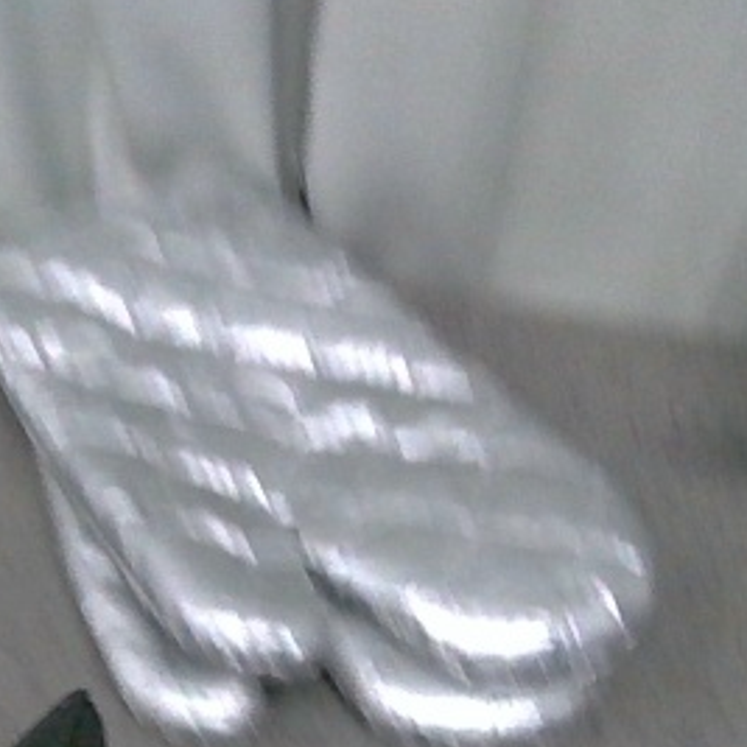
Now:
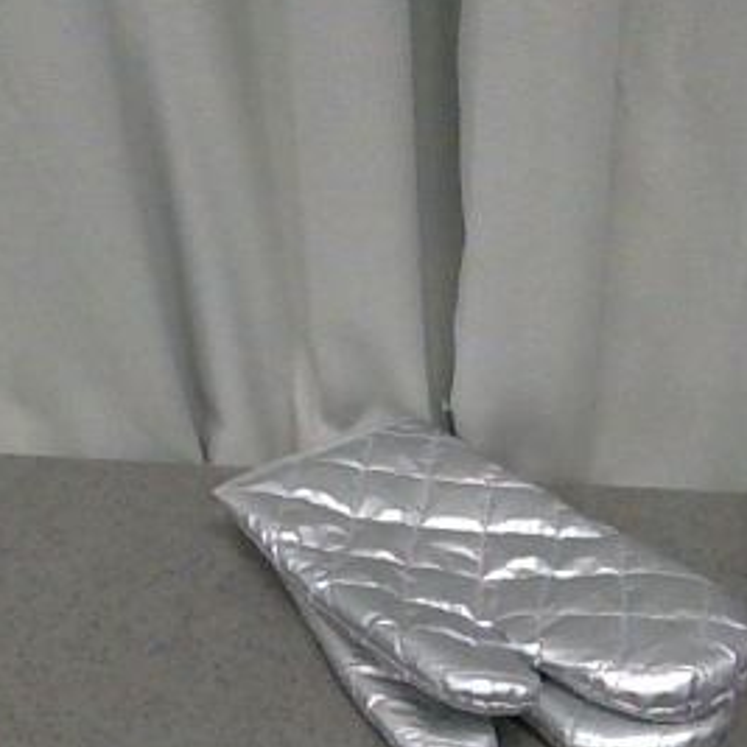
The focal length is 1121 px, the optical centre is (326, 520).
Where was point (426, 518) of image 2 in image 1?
[236, 347]
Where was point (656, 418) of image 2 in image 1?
[582, 215]
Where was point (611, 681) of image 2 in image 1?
[436, 627]
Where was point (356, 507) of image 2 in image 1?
[141, 319]
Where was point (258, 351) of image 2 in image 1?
[35, 59]
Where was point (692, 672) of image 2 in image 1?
[548, 622]
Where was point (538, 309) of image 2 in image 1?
[431, 38]
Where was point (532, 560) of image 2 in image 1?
[371, 425]
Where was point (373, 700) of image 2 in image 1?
[101, 614]
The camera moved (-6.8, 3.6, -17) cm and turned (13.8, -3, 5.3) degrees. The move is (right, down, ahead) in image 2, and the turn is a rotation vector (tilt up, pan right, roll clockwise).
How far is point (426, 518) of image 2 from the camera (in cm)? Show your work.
Match in image 1: (236, 347)
Lens distortion: small
Corrected for the turn = (236, 347) rotated by (-13.8, 3, -5.3) degrees = (293, 625)
Shift in x = 293 - 426 = -133 px
Pixels from centre = 293 - 326 = -33 px
Depth = (focal length * move right - pixels from centre * move ahead) / shift = (1121 * (-6.8) - (-33) * (-17)) / (-133) = (-7622.8 - 561) / (-133) = -8183.8 / (-133) = 61.5 cm
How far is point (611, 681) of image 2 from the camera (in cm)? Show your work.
Match in image 1: (436, 627)
Lens distortion: small
Corrected for the turn = (436, 627) rotated by (-13.8, 3, -5.3) degrees = (526, 899)
Shift in y = 899 - 681 = 218 px
Pixels from centre = 899 - 520 = 379 px
Depth = (focal length * move down - pixels from centre * move ahead) / shift = (1121 * 3.6 - 379 * (-17)) / 218 = (4035.6 - (-6443)) / 218 = 10478.6 / 218 = 48.1 cm
